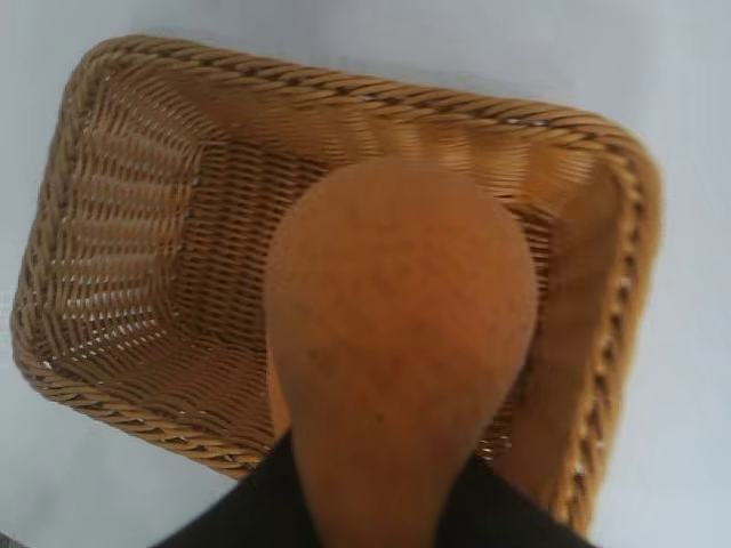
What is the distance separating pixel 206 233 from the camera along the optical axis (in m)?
0.349

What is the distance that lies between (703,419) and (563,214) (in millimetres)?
120

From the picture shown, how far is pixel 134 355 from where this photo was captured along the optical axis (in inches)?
12.69

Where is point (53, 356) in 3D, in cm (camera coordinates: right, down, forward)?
(-16.2, 4.9, 30.4)

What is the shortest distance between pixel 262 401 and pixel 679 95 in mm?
258

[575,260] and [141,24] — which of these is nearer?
[575,260]

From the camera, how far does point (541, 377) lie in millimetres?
275

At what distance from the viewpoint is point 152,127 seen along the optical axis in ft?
1.057

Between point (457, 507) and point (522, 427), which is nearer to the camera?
point (457, 507)

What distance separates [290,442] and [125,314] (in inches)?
10.99

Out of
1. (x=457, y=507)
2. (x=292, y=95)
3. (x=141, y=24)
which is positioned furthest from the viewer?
(x=141, y=24)

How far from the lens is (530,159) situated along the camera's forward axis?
0.252 m

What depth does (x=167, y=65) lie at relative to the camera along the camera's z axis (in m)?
0.278

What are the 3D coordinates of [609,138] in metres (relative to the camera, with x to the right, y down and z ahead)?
(0.091, -0.046, 0.222)

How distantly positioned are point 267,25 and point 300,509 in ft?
1.072

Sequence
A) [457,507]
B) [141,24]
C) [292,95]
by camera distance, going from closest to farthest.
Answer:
[457,507], [292,95], [141,24]

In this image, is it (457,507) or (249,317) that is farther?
(249,317)

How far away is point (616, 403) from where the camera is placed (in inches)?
8.48

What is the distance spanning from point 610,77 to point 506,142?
0.314 ft

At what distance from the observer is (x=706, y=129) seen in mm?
287

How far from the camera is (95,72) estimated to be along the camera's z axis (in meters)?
0.286

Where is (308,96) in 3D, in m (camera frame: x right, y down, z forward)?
(-0.026, -0.073, 0.257)
